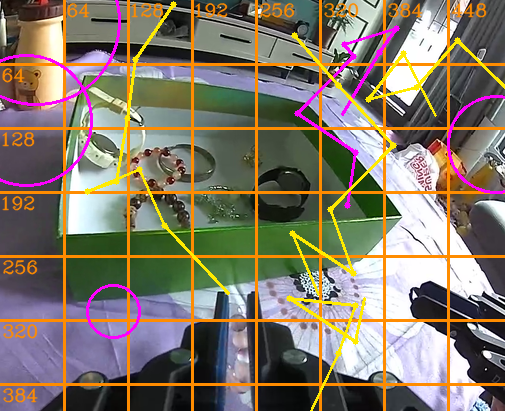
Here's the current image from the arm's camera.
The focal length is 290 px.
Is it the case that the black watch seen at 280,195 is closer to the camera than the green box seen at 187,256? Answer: No
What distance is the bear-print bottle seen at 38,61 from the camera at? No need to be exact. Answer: 245 mm
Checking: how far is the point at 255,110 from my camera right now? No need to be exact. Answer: 350 mm
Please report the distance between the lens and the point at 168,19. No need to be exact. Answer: 1543 mm
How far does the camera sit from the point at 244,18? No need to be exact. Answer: 1696 mm
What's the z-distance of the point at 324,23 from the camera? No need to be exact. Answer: 2142 mm
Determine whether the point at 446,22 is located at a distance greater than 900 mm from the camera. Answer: Yes
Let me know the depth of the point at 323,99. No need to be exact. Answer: 675 mm
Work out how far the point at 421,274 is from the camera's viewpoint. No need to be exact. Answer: 331 mm
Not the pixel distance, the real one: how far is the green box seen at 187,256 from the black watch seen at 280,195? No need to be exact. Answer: 177 mm
